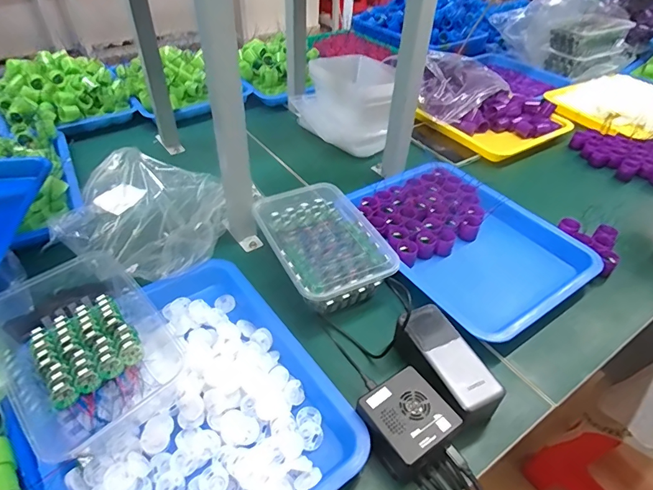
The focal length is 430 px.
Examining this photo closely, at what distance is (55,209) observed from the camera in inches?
26.52

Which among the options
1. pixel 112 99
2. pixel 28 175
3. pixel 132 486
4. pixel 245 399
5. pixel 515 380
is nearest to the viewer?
pixel 132 486

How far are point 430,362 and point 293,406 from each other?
155 mm

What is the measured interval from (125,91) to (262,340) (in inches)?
27.83

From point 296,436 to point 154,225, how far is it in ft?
1.34

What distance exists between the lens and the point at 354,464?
1.281 ft

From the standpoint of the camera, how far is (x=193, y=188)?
29.09 inches

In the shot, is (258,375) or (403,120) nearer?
(258,375)

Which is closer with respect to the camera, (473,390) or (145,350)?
(473,390)

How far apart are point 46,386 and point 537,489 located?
1145 mm

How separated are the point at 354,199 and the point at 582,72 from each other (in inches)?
34.96

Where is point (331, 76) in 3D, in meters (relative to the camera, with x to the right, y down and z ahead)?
(0.009, -0.331, 0.835)

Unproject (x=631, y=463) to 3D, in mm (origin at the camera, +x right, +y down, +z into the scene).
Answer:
(813, 583, 1134)

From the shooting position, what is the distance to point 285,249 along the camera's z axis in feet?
1.86

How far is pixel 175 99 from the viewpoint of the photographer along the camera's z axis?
90.9 centimetres

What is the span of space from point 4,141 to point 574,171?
3.374ft

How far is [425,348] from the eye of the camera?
47.0 cm

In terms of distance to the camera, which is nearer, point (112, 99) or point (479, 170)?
point (479, 170)

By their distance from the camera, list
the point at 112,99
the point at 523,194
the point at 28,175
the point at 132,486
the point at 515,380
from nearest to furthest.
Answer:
the point at 132,486, the point at 515,380, the point at 28,175, the point at 523,194, the point at 112,99

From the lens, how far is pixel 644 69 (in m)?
1.14

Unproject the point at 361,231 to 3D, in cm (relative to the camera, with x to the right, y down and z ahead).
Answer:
(4.8, -1.9, 58.8)

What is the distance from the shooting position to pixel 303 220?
61.6 centimetres

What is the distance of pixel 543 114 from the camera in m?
0.94
